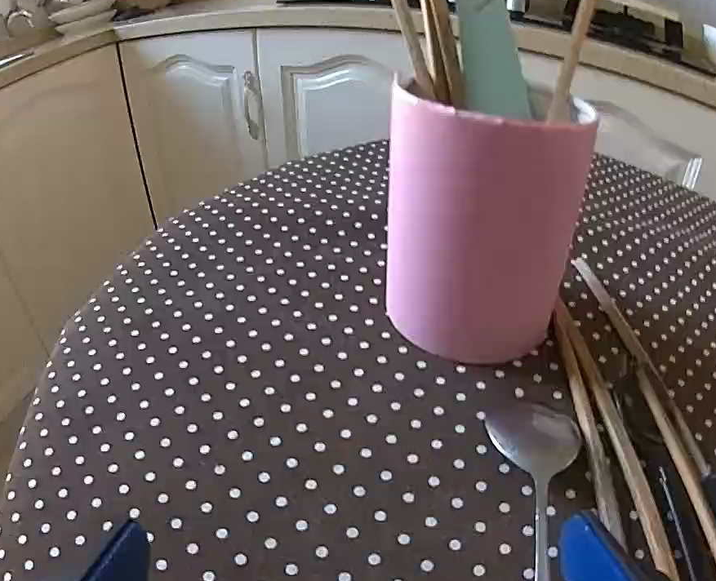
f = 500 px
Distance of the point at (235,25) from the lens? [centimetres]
Roughly 83 centimetres from the viewpoint.
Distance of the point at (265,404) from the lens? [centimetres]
Roughly 19 centimetres from the viewpoint.
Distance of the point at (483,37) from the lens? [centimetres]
Roughly 20 centimetres from the viewpoint.
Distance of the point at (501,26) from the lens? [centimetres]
Roughly 20 centimetres from the viewpoint.
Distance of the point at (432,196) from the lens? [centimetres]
Roughly 18 centimetres from the viewpoint.
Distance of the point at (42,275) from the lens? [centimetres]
Roughly 97 centimetres from the viewpoint.
